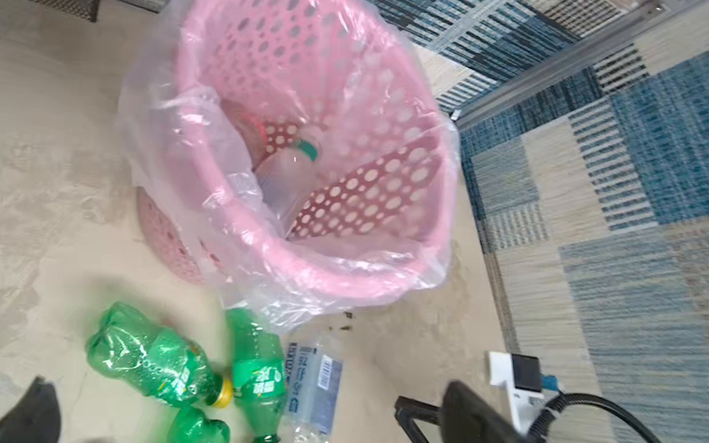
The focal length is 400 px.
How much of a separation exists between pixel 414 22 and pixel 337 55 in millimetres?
334

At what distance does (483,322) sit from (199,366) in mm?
554

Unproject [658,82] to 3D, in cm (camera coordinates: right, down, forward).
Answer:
(44.8, -20.5, 73.0)

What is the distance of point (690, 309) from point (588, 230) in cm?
15.0

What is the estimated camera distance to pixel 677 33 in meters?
0.717

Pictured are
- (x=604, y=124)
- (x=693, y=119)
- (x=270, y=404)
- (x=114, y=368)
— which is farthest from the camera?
(x=604, y=124)

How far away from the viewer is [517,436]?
0.312ft

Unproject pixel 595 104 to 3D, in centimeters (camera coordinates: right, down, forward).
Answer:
(39.4, -19.3, 79.0)

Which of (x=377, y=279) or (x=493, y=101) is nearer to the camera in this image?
(x=377, y=279)

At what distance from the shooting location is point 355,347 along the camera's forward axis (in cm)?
60.0

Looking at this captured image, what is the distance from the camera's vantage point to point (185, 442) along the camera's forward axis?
1.221ft

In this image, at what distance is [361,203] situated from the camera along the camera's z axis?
0.438m

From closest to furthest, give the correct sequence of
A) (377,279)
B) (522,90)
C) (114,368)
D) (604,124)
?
1. (377,279)
2. (114,368)
3. (604,124)
4. (522,90)

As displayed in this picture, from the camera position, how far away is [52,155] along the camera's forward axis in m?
0.373

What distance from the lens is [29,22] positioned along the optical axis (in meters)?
0.381

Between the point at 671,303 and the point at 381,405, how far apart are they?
43.5cm

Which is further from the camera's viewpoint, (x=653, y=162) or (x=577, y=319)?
(x=577, y=319)

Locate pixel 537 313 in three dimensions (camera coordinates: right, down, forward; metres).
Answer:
(0.307, 0.146, 0.839)

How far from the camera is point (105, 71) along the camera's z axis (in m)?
0.433

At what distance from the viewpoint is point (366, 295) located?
0.280 meters

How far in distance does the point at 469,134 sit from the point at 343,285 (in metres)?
0.767

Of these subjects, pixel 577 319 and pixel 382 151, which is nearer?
pixel 382 151

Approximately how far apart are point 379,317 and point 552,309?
348 millimetres
